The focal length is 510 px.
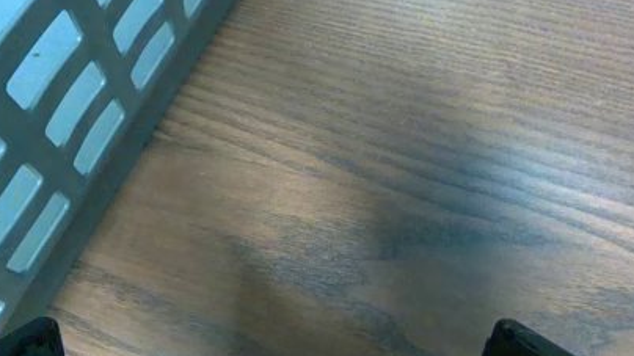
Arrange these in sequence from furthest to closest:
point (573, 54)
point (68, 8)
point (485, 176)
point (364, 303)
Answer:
point (573, 54), point (485, 176), point (364, 303), point (68, 8)

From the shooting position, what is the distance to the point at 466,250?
19.7 centimetres

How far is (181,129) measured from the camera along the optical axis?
217mm

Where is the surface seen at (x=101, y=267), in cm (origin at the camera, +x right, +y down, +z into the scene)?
(-8.5, 3.5, 19.3)

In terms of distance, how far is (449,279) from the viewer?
0.632 ft

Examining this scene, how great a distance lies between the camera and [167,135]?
0.216m

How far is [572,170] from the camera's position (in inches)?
8.28

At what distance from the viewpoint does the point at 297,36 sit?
0.237 metres

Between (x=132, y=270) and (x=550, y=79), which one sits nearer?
(x=132, y=270)

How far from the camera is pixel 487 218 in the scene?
20.2cm

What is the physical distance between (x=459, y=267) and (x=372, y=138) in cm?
6.1

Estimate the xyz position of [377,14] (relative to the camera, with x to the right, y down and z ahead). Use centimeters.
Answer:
(2.8, -7.7, 24.2)

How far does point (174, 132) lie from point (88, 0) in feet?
0.270

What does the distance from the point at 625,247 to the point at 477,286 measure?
5.7 centimetres

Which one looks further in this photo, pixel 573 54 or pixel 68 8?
pixel 573 54

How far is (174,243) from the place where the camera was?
7.77 inches

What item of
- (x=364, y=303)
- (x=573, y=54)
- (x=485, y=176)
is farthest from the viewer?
(x=573, y=54)

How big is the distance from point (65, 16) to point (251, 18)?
8.4cm

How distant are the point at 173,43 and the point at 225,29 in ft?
0.132

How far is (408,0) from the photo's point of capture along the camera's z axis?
0.804ft

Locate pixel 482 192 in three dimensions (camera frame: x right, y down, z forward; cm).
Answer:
(6.4, 0.5, 20.6)

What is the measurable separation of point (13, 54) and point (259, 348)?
12.4cm

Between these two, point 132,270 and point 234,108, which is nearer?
point 132,270
